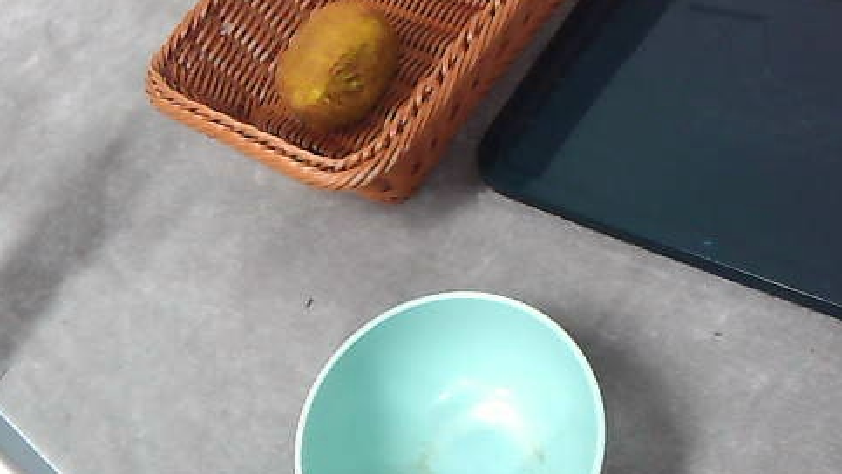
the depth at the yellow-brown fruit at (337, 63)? 41.2 cm
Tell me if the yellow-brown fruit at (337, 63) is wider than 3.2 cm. yes
